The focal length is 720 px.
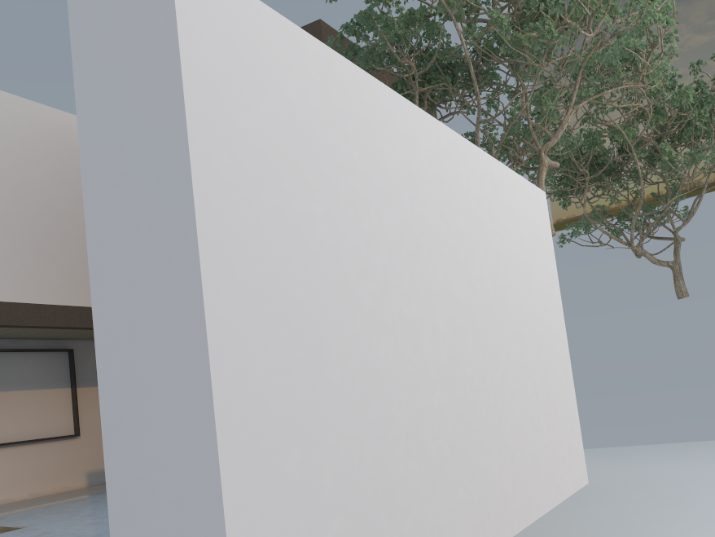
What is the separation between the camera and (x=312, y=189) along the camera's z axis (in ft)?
9.16

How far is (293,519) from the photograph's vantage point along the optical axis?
229 cm

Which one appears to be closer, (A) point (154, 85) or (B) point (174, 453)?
(B) point (174, 453)

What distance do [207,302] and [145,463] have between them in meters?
0.55

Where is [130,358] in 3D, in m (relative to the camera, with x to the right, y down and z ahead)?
(-0.72, 0.29, 2.27)

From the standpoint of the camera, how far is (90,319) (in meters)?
8.71

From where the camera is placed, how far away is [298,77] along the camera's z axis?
9.41 ft

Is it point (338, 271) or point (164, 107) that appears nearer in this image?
point (164, 107)

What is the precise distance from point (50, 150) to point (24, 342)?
302 centimetres

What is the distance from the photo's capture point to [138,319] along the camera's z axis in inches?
89.3

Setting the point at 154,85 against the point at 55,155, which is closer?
the point at 154,85

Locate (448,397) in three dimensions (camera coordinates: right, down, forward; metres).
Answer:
(0.45, 0.64, 3.52)

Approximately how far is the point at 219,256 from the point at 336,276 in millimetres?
681

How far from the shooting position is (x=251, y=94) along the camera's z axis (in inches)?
101

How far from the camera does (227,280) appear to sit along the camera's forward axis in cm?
225

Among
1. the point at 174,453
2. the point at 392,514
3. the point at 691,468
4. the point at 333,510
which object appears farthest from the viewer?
the point at 691,468

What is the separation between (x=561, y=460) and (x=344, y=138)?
308 centimetres

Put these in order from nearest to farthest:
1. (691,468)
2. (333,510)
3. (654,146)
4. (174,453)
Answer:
(174,453)
(333,510)
(691,468)
(654,146)

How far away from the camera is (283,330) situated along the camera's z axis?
245cm

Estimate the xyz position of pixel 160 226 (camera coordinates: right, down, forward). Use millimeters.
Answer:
(-610, -130, 2253)

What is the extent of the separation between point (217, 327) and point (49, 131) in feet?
33.6

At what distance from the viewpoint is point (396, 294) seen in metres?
3.24

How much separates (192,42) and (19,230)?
9130 mm
